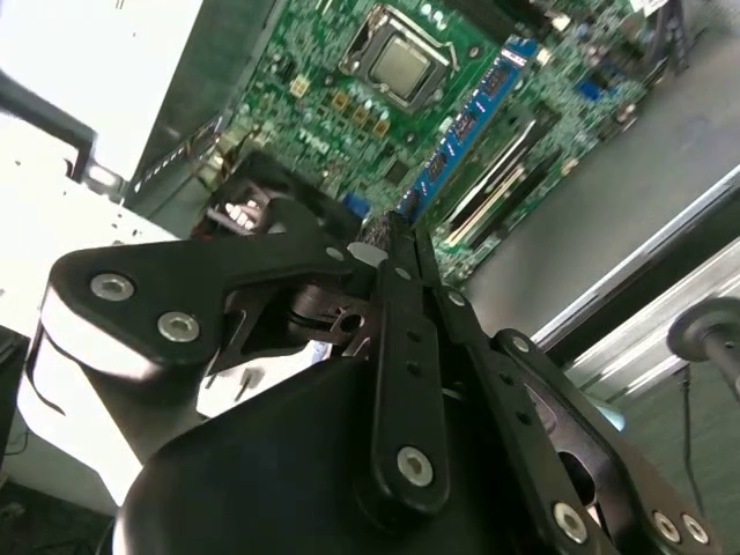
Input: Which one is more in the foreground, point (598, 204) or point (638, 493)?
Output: point (638, 493)
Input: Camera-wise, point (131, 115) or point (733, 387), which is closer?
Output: point (131, 115)
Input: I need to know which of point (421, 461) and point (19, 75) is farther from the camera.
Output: point (19, 75)
